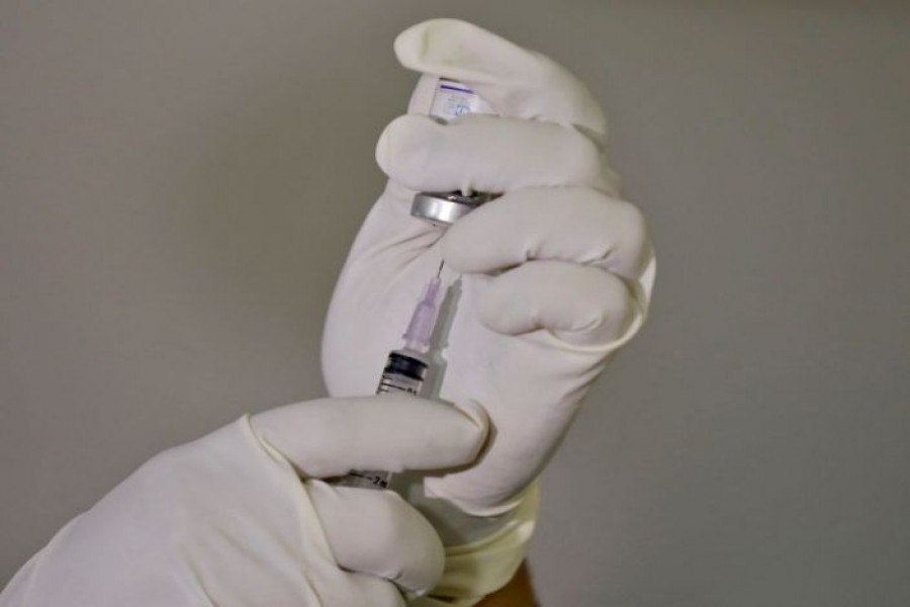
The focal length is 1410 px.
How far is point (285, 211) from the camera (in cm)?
47.4
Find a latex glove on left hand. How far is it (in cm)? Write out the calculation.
Position in the image: (501, 250)
Edge pixels: (492, 35), (501, 513)
Size in the image = √((501 - 492)² + (513 - 35)²) = 478 px
Real size ≈ 12.1 cm
Distance from the camera = focal length · real size / size in the image = 1410 · 12.1 / 478 = 35.7 cm
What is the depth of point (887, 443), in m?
0.49
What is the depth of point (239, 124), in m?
0.47
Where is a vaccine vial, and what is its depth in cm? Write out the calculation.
Position in the image: (446, 112)
Edge pixels: (443, 227), (458, 82)
Size in the image = √((458 - 443)² + (227 - 82)²) = 146 px
Real size ≈ 3.8 cm
Distance from the camera = focal length · real size / size in the image = 1410 · 3.8 / 146 = 36.7 cm
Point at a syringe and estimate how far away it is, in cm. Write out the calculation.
Position in the image: (403, 371)
Edge pixels: (361, 487), (442, 266)
Size in the image = √((442 - 361)² + (487 - 266)²) = 235 px
Real size ≈ 6.3 cm
Distance from the camera = focal length · real size / size in the image = 1410 · 6.3 / 235 = 37.8 cm
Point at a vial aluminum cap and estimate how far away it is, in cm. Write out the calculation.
Position in the image: (445, 206)
Edge pixels: (411, 209), (491, 197)
Size in the image = √((491 - 411)² + (209 - 197)²) = 81 px
Real size ≈ 2.1 cm
Distance from the camera = focal length · real size / size in the image = 1410 · 2.1 / 81 = 36.6 cm
